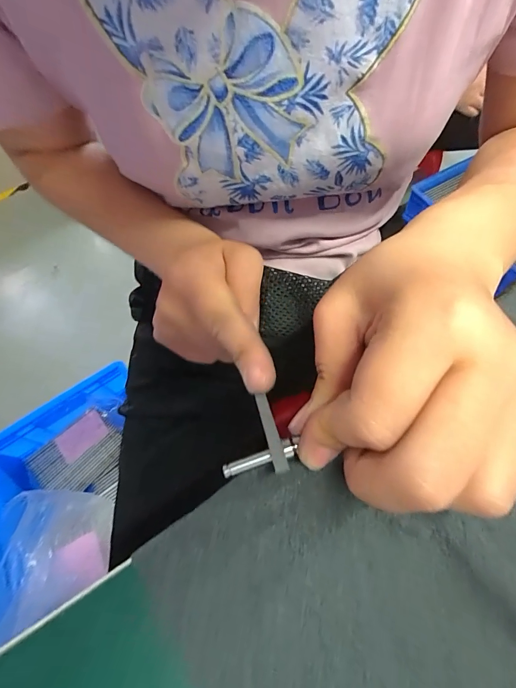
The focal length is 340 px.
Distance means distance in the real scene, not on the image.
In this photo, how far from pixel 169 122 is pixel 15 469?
2.589 feet

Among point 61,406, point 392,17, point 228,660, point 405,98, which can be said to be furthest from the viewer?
point 61,406

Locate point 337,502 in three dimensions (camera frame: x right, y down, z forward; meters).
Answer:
(0.030, 0.056, 0.129)

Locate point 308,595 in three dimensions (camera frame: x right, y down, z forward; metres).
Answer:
(0.017, 0.080, 0.119)

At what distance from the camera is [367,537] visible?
12.4 centimetres

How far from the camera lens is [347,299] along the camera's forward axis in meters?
0.133

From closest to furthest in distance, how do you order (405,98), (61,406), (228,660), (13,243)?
(228,660) → (405,98) → (61,406) → (13,243)

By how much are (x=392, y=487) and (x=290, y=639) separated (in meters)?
0.061

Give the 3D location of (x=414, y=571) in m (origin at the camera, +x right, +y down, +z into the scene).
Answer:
(0.052, 0.074, 0.118)

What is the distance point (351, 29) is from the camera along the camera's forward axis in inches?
5.74

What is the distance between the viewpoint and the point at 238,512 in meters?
0.129

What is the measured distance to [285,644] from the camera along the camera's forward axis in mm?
114

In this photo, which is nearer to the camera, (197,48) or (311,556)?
(311,556)

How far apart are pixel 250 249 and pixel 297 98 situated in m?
0.084

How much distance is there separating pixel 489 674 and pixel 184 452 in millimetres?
299

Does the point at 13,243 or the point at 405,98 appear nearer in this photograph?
the point at 405,98

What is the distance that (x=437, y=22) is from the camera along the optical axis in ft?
0.471

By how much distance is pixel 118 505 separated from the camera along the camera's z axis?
0.390 m

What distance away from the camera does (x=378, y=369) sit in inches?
3.84

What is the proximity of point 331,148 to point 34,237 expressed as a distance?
1.637 meters

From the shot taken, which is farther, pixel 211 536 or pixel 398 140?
pixel 398 140

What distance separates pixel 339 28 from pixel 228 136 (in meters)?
0.074

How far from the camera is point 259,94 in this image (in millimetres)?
169
